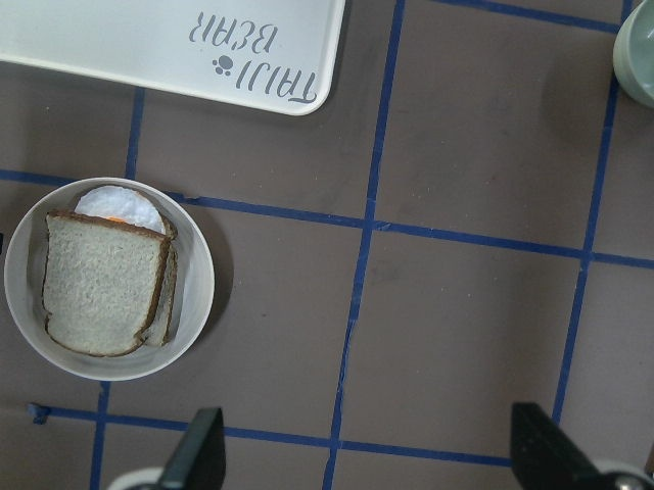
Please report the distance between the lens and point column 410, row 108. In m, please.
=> Approx. 0.487 metres.
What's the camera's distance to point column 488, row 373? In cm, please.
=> Approx. 51.4 centimetres.
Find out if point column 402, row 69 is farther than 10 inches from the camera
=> Yes.
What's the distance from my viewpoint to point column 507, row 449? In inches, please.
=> Approx. 20.6 inches.
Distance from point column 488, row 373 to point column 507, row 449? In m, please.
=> Approx. 0.090 metres.
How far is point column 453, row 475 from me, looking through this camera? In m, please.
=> Approx. 0.521 metres.
